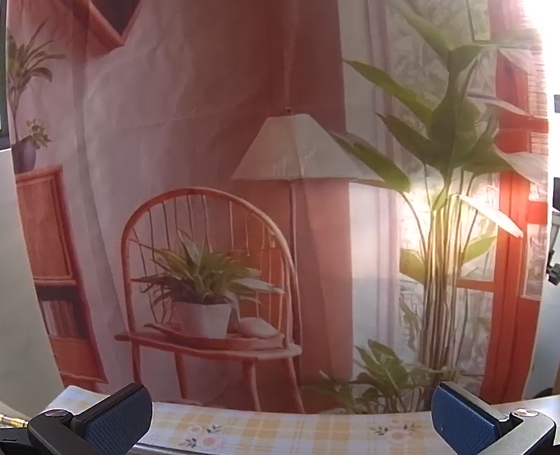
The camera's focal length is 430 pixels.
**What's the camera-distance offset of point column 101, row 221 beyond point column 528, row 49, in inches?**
approx. 11.6 inches

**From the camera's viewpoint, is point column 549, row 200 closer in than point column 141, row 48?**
yep

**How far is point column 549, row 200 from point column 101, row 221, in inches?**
approx. 37.0 inches

